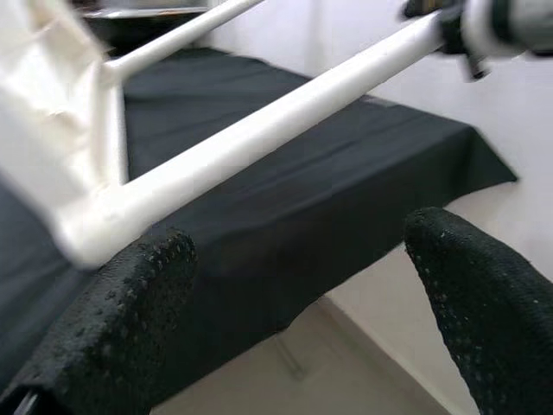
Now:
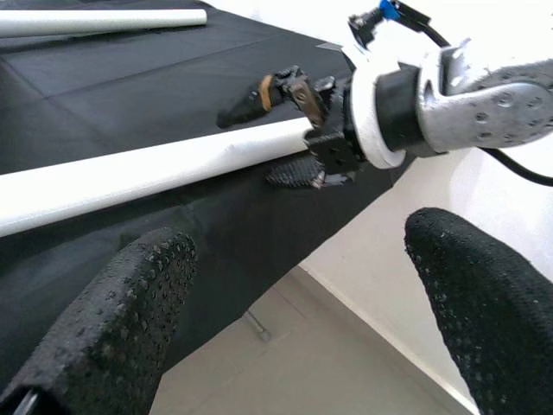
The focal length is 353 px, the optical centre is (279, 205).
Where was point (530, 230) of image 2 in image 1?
out of view
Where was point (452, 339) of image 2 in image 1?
on the gripper
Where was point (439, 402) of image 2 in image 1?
out of view
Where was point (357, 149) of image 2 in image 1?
moved
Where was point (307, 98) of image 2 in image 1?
moved
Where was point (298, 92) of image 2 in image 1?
moved
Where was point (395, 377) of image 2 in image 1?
out of view
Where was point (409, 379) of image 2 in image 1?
out of view
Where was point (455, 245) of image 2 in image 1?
on the gripper
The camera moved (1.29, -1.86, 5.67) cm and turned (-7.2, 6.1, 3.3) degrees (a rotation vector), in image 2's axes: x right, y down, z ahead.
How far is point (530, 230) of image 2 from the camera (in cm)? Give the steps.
Match in image 1: out of view, so can't triangulate
Estimated depth ~ 50.5 cm
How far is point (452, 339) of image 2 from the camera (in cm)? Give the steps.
Match in image 1: it moves with the camera, so can't triangulate
Estimated depth ~ 8.0 cm
